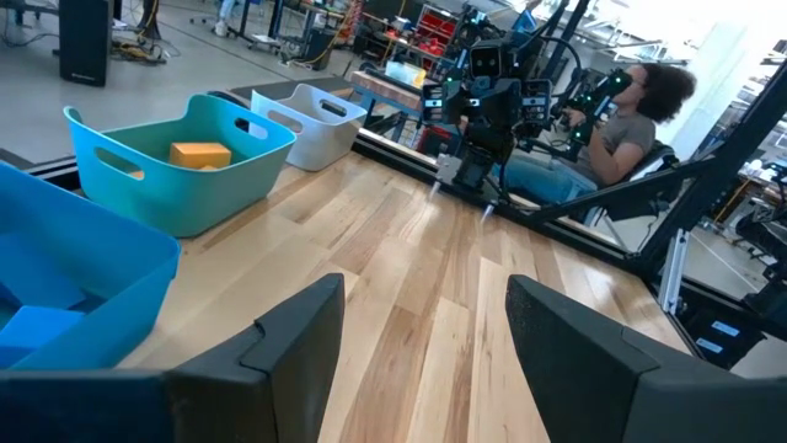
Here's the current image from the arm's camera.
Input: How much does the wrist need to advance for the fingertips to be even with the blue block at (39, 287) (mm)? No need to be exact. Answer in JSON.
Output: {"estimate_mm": 130}
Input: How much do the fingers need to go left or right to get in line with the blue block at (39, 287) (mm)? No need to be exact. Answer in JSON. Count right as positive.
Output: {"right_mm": -243}
